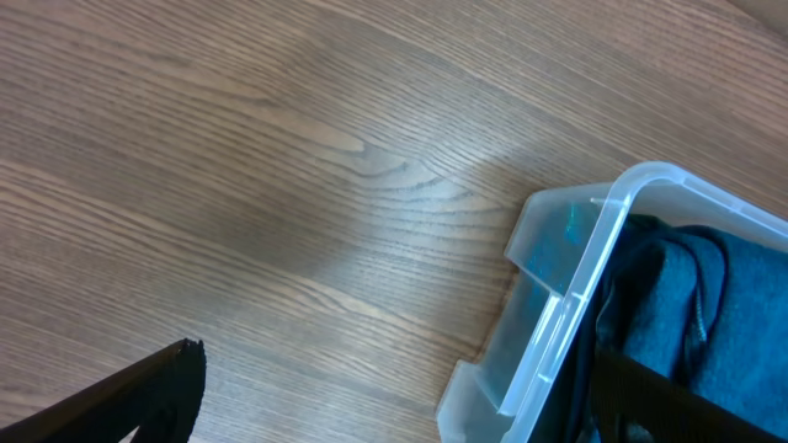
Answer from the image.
To grasp the blue-green cloth at (693, 288), the jaws have to slide right.
The arm's lateral step to align the jaws with the container at (573, 217) is 12 centimetres right.
In the gripper's forward direction, the gap from the tips to the blue-green cloth at (693, 288) measures 12 centimetres.
